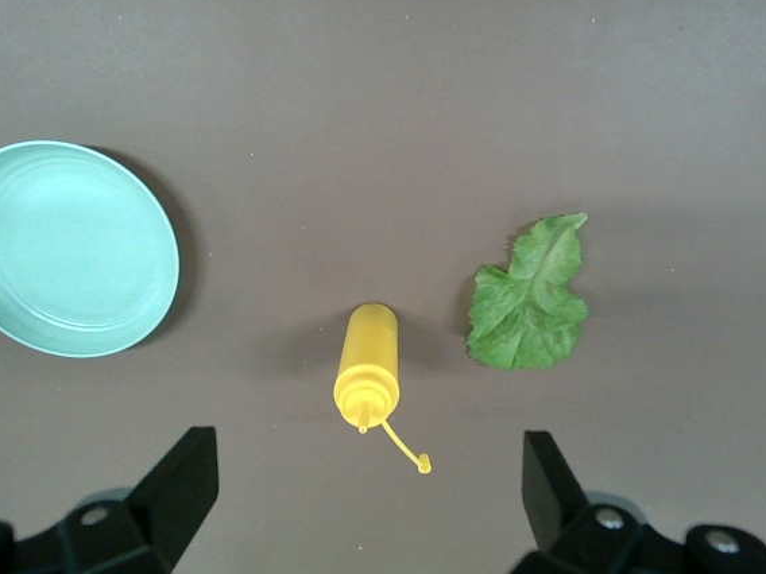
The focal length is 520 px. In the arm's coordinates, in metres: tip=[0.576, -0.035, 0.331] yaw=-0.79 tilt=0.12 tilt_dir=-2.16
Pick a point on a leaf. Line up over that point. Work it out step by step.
Leaf: pixel (527, 317)
Going straight down, the gripper lands at: (384, 233)
Gap right in the picture: about 0.135 m
Gap up in the picture: about -0.084 m
Picture right, in the arm's axes = (cos(yaw), sin(yaw)) = (cos(-0.79), sin(-0.79)) = (0.704, -0.710)
Picture up, in the arm's axes = (-sin(yaw), cos(yaw)) = (0.710, 0.704)
Move = gap right * picture right + gap up * picture up = 0.135 * (0.704, -0.710) + (-0.084) * (0.710, 0.704) = (0.035, -0.155) m
New position = tip + move = (0.576, -0.035) + (0.035, -0.155) = (0.611, -0.190) m
Length of the move = sqrt(0.035^2 + (-0.155)^2) = 0.159 m
Lined up to begin with (within 0.02 m)? 0.159 >= 0.02, so no
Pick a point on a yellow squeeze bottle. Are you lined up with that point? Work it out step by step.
Yellow squeeze bottle: pixel (366, 386)
Going straight down, the gripper lands at: (384, 233)
Gap right in the picture: about -0.014 m
Gap up in the picture: about -0.080 m
Picture right, in the arm's axes = (cos(yaw), sin(yaw)) = (cos(-0.79), sin(-0.79)) = (0.704, -0.710)
Picture up, in the arm's axes = (-sin(yaw), cos(yaw)) = (0.710, 0.704)
Move = gap right * picture right + gap up * picture up = -0.014 * (0.704, -0.710) + (-0.080) * (0.710, 0.704) = (-0.067, -0.046) m
New position = tip + move = (0.576, -0.035) + (-0.067, -0.046) = (0.509, -0.081) m
Length of the move = sqrt((-0.067)^2 + (-0.046)^2) = 0.081 m
Lined up (within 0.02 m)? 0.081 >= 0.02, so no
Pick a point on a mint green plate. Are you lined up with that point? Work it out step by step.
Mint green plate: pixel (74, 240)
Going straight down, the gripper lands at: (384, 233)
Gap right in the picture: about -0.284 m
Gap up in the picture: about 0.000 m
Picture right, in the arm's axes = (cos(yaw), sin(yaw)) = (cos(-0.79), sin(-0.79)) = (0.704, -0.710)
Picture up, in the arm's axes = (-sin(yaw), cos(yaw)) = (0.710, 0.704)
Move = gap right * picture right + gap up * picture up = -0.284 * (0.704, -0.710) + 0.000 * (0.710, 0.704) = (-0.200, 0.202) m
New position = tip + move = (0.576, -0.035) + (-0.200, 0.202) = (0.376, 0.167) m
Length of the move = sqrt((-0.200)^2 + 0.202^2) = 0.284 m
Lined up (within 0.02 m)? 0.284 >= 0.02, so no
